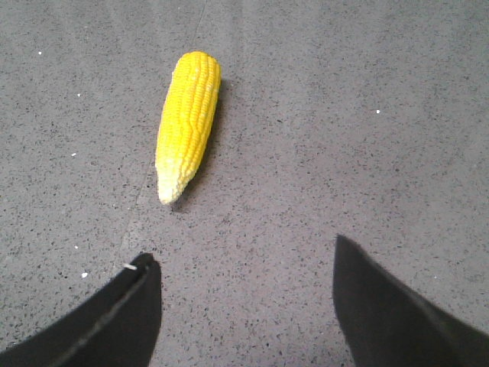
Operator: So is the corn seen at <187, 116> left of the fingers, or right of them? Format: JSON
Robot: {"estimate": "left"}
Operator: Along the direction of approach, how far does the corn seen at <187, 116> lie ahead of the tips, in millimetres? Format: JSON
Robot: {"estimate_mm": 245}
